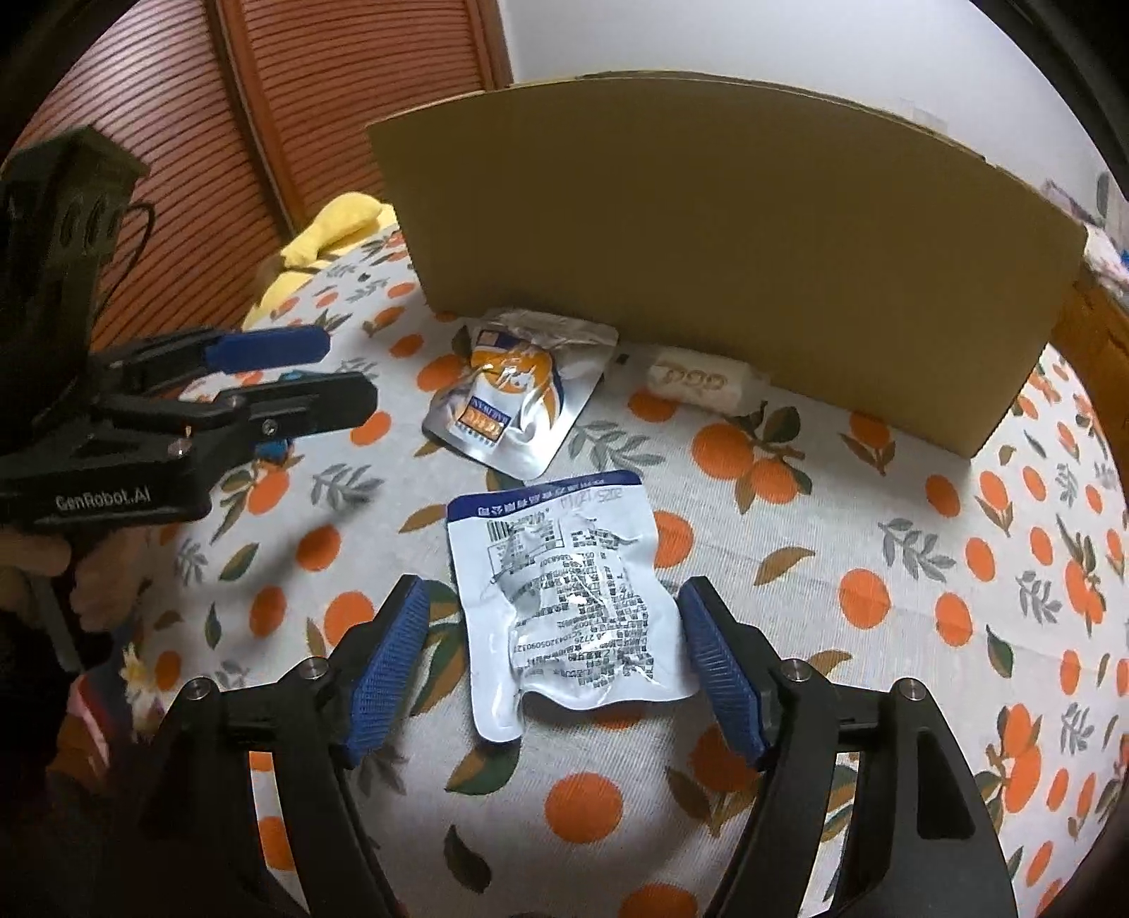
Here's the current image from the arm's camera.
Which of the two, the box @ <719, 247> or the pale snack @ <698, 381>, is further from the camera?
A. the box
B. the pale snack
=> B. the pale snack
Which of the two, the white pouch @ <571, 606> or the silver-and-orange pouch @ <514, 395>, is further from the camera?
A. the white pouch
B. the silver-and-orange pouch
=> B. the silver-and-orange pouch
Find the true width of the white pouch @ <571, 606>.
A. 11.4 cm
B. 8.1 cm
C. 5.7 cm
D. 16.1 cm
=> C. 5.7 cm
